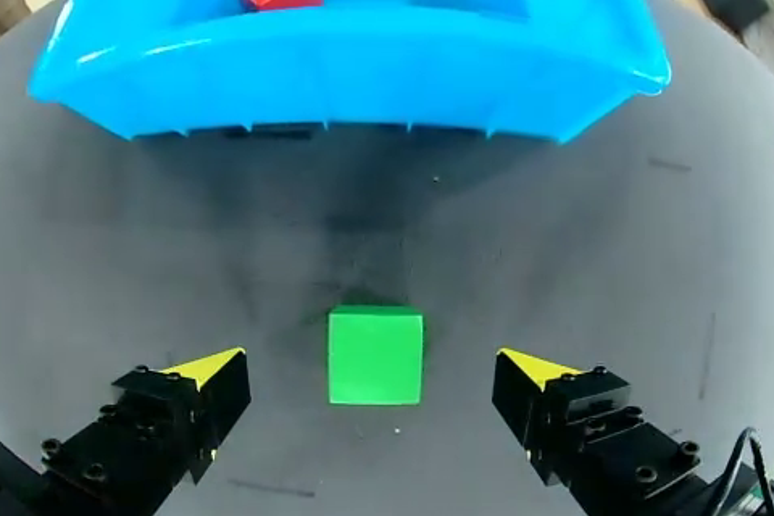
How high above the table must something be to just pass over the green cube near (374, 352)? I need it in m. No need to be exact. approximately 0.03 metres
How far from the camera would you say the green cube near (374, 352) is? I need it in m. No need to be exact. approximately 0.10 metres
